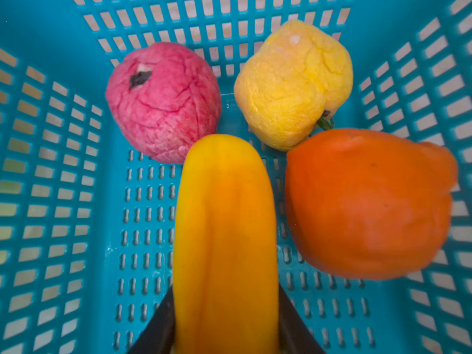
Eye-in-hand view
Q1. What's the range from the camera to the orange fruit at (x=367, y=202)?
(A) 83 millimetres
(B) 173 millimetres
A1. (A) 83 millimetres

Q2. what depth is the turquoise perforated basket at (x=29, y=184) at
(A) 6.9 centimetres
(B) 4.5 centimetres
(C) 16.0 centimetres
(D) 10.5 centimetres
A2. (D) 10.5 centimetres

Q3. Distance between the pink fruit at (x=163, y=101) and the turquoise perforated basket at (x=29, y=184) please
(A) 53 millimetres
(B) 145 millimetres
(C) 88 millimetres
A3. (C) 88 millimetres

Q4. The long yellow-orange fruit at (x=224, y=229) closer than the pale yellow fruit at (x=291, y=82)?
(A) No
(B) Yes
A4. (B) Yes

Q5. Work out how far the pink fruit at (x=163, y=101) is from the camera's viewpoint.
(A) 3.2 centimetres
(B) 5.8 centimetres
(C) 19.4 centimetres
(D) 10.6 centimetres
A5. (D) 10.6 centimetres

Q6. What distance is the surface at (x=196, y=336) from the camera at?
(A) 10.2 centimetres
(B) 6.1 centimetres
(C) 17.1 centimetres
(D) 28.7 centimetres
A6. (B) 6.1 centimetres

